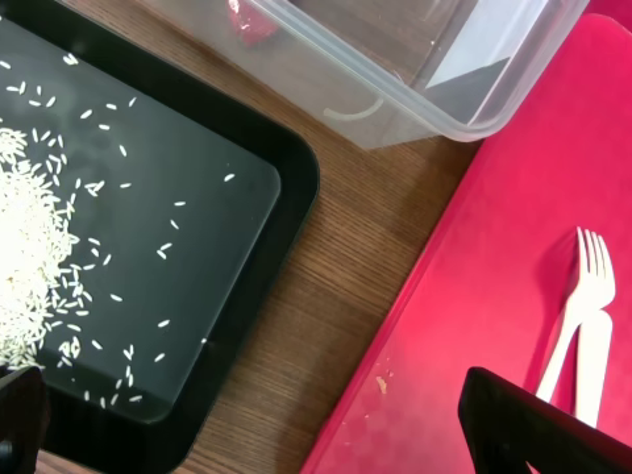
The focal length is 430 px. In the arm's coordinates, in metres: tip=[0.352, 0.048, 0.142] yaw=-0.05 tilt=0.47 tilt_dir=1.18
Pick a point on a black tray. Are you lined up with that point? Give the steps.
Black tray: at (202, 290)
Where the gripper would land: (211, 293)
Gap right in the image ≈ -0.005 m
Gap up in the image ≈ 0.003 m
Image right, in the arm's axes = (cos(yaw), sin(yaw)) = (cos(-0.05), sin(-0.05)) = (0.999, -0.050)
Image up, in the arm's axes = (-sin(yaw), cos(yaw)) = (0.050, 0.999)
Move = gap right × image right + gap up × image up = -0.005 × (0.999, -0.050) + 0.003 × (0.050, 0.999) = (-0.005, 0.003) m
Target = tip + move = (0.352, 0.048) + (-0.005, 0.003) = (0.347, 0.051) m
Length of the move = √((-0.005)² + 0.003²) = 0.006 m
Lined up (within 0.02 m)? 0.006 < 0.02, so yes
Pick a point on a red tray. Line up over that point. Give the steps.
Red tray: at (577, 169)
Where the gripper would land: (211, 293)
Gap right in the image ≈ 0.242 m
Gap up in the image ≈ 0.079 m
Image right, in the arm's axes = (cos(yaw), sin(yaw)) = (cos(-0.05), sin(-0.05)) = (0.999, -0.050)
Image up, in the arm's axes = (-sin(yaw), cos(yaw)) = (0.050, 0.999)
Move = gap right × image right + gap up × image up = 0.242 × (0.999, -0.050) + 0.079 × (0.050, 0.999) = (0.246, 0.067) m
Target = tip + move = (0.352, 0.048) + (0.246, 0.067) = (0.598, 0.115) m
Length of the move = √(0.246² + 0.067²) = 0.255 m
Already lined up (within 0.02 m)? 0.255 ≥ 0.02, so no
